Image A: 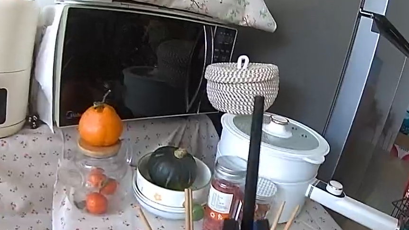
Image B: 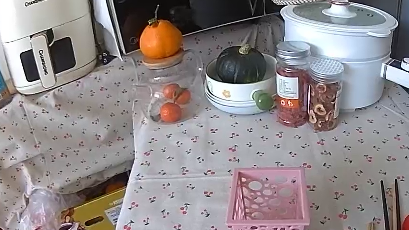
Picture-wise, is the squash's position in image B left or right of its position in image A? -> Right
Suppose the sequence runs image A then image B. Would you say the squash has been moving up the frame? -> Yes
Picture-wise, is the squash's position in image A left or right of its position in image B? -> Left
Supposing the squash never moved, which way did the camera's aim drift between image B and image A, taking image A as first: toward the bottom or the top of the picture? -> The bottom
